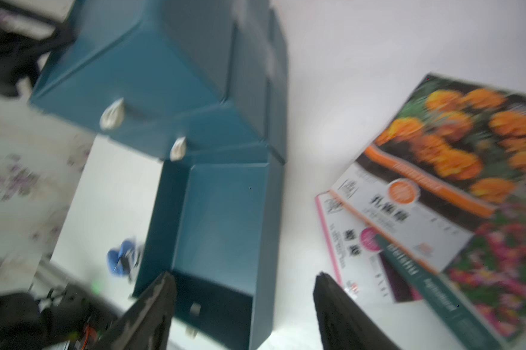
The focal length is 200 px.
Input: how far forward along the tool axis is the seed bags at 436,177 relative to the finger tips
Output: Estimated 11.5 cm.
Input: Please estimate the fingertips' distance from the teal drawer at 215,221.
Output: It's 22.3 cm.
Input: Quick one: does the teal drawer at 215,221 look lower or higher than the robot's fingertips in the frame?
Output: The teal drawer at 215,221 is higher in the frame.
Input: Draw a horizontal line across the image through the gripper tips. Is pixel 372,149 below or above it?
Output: Pixel 372,149 appears above the gripper tips in the image.
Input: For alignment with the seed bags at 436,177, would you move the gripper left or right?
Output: Right, as far as I can tell.
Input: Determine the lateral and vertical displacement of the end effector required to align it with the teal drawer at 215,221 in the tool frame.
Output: Shift 3.8 cm left and 11.9 cm down.
